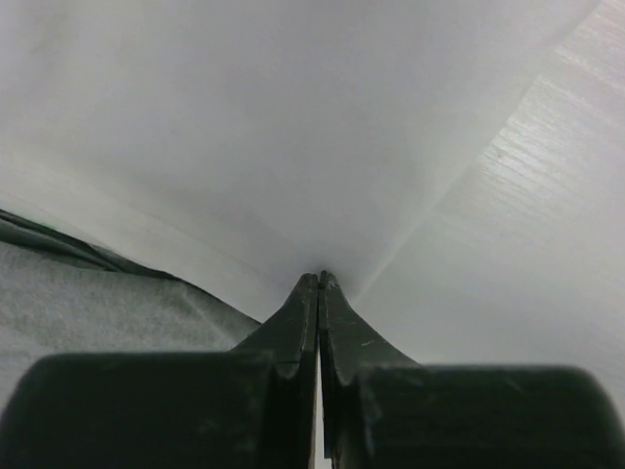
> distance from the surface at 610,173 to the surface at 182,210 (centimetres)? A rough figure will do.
roughly 14 centimetres
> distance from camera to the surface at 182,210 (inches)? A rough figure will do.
roughly 6 inches
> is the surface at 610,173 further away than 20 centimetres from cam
nope
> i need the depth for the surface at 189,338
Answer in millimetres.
roughly 186 millimetres
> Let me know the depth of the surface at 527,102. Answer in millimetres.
roughly 98 millimetres
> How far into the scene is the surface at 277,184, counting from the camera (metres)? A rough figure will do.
roughly 0.14 metres
